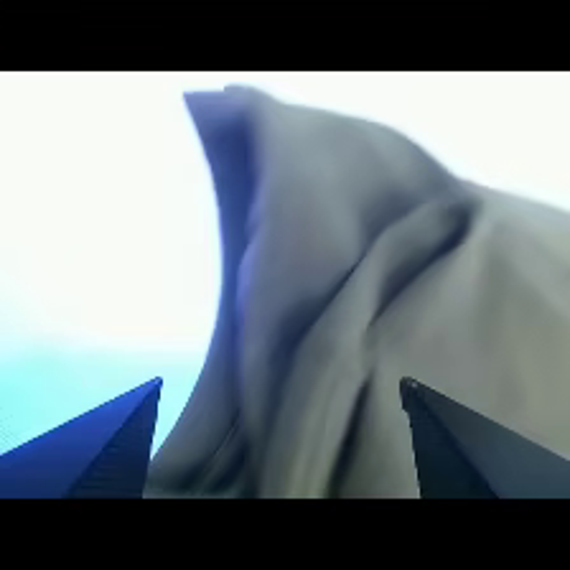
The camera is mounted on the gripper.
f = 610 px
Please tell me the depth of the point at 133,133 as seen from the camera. Relative to the camera, the point at 133,133 sits at a depth of 20.0 centimeters.
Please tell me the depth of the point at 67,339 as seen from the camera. Relative to the camera, the point at 67,339 sits at a depth of 19.1 centimeters.
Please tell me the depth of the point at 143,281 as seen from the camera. Relative to the camera, the point at 143,281 sits at a depth of 20.2 centimeters.
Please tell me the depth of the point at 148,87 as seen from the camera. Relative to the camera, the point at 148,87 sits at a depth of 20.2 centimeters.
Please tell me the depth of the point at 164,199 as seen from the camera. Relative to the camera, the point at 164,199 sits at a depth of 20.5 centimeters.
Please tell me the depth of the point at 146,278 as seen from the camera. Relative to the camera, the point at 146,278 sits at a depth of 20.3 centimeters.
